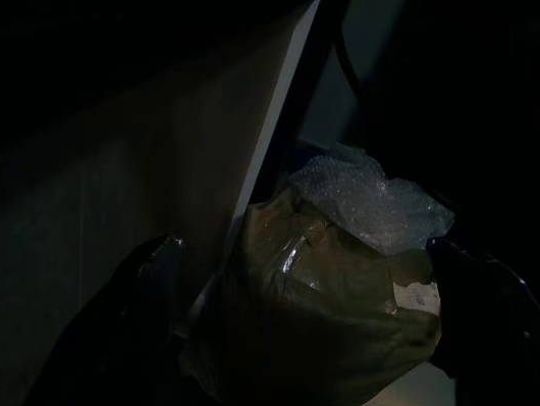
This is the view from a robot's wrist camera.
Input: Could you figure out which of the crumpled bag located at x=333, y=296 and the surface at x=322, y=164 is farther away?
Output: The surface at x=322, y=164 is farther.
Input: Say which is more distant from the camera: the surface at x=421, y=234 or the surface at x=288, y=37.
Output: Looks like the surface at x=421, y=234.
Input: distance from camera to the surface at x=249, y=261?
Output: The surface at x=249, y=261 sits about 29.5 inches away.
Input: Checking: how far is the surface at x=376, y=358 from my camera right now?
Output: That's 29.0 inches.
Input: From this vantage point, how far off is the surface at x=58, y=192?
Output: I'd estimate 10.5 inches.
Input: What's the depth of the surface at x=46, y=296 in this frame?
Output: The depth is 11.9 inches.
